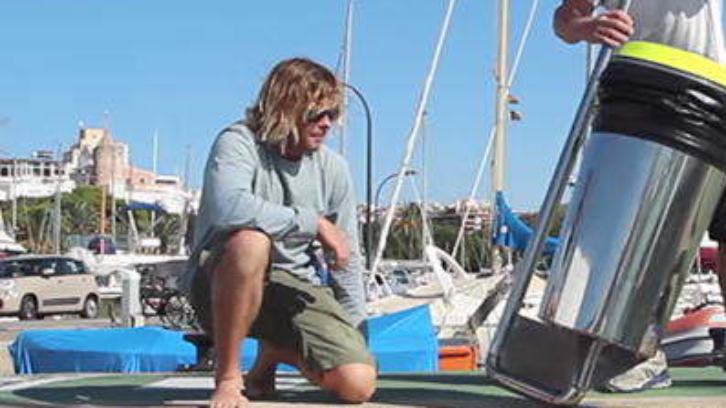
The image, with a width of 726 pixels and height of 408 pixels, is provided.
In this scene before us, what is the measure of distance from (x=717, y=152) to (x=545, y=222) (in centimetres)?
52

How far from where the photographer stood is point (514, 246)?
17298 mm

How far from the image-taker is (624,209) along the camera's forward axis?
3327 millimetres

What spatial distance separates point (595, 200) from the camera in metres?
3.37

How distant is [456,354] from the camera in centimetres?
1048

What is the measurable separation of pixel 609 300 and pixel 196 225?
4.46ft

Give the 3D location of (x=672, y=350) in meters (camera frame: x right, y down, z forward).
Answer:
(1.80, 0.85, 7.16)

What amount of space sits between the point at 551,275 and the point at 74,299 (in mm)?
30039

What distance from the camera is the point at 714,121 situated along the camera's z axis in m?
3.35

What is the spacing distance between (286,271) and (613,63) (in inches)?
51.3

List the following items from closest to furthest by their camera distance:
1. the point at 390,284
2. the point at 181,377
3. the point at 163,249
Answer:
the point at 181,377 → the point at 390,284 → the point at 163,249

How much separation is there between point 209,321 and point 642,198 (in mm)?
1555

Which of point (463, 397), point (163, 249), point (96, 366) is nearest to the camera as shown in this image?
point (463, 397)

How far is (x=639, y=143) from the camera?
3338 millimetres

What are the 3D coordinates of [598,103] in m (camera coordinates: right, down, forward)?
(0.67, -0.29, 3.51)

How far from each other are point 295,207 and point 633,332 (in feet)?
4.06

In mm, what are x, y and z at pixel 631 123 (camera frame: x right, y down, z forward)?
(732, -219, 3353)

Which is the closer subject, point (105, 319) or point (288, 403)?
point (288, 403)

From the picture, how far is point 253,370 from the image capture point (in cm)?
431

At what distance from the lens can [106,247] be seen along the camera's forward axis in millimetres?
56840

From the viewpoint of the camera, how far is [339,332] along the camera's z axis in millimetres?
3961

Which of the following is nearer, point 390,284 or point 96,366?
point 96,366

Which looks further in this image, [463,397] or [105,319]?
[105,319]
